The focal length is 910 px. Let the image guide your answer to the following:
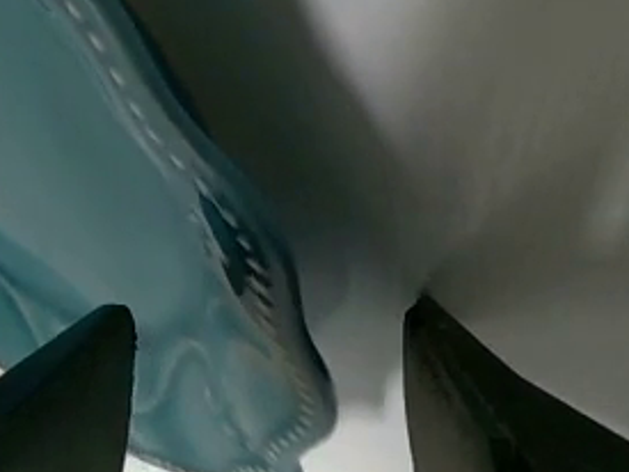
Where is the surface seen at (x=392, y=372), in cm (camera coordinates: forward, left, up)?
(17.6, -1.5, -2.6)

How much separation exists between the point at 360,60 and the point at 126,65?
0.031m

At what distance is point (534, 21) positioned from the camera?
0.100 metres

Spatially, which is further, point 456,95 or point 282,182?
point 282,182

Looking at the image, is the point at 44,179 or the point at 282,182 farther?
the point at 44,179

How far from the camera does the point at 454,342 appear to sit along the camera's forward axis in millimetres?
121

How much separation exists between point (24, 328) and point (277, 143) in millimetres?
127

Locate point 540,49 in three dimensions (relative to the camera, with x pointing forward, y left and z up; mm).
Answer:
(102, -26, 21)

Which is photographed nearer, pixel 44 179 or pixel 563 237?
pixel 563 237

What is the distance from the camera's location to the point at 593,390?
14.3cm

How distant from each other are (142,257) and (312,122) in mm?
62

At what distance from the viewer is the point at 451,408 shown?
0.100 metres

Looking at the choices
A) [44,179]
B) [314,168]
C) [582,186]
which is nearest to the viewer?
[582,186]

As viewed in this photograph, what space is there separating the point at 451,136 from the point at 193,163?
0.034m

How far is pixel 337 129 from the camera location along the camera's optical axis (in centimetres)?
13.4

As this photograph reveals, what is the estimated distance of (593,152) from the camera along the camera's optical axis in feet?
0.357

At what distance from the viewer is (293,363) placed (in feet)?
0.466

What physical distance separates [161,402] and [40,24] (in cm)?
9.7

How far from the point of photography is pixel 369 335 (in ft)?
0.562

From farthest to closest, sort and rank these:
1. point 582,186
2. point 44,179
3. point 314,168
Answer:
point 44,179, point 314,168, point 582,186

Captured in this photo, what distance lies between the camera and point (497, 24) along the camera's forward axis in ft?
0.339

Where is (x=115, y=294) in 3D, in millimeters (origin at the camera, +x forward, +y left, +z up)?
(205, 45, -13)

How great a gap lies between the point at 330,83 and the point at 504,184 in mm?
28
